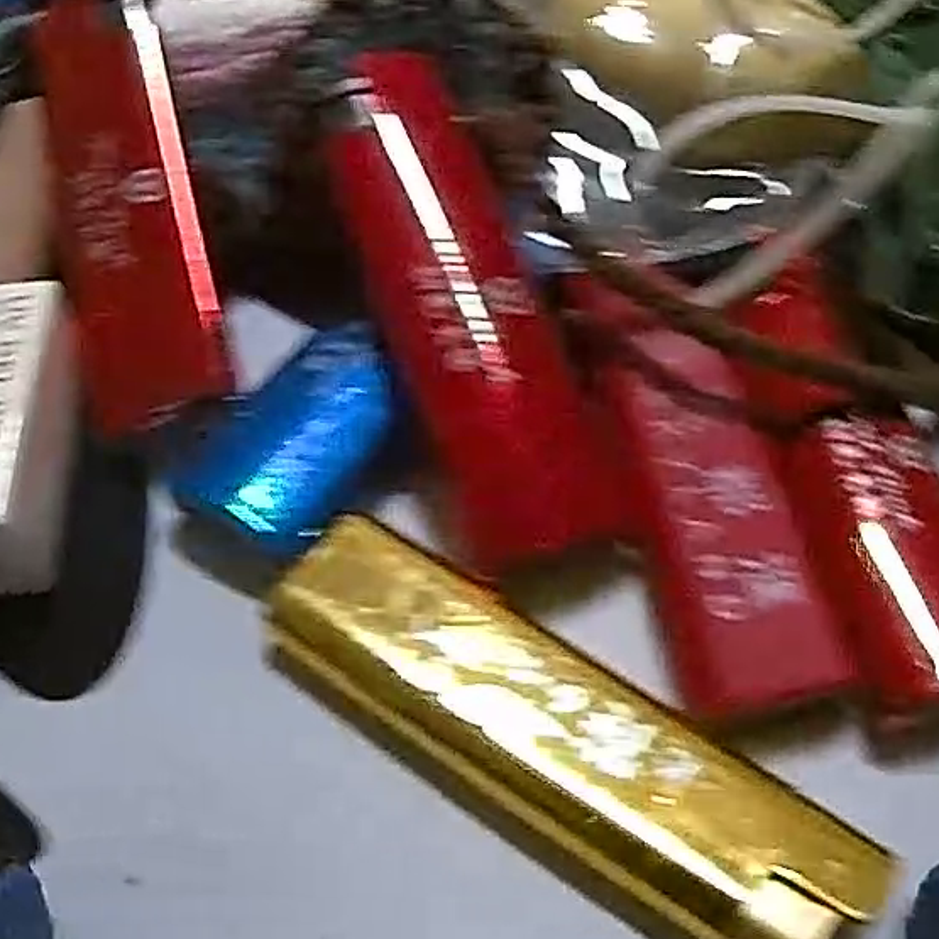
**Question:** If the blue lighter at (290,442) were knocked directly away from the gold lighter at (569,746), would it slide toward the left or right edge of the picture?
**Answer:** left

**Question:** Using column numbers that increase to the right, is the column of the gold lighter at (569,746) the bigger number compared with the blue lighter at (290,442)?
**Answer:** yes

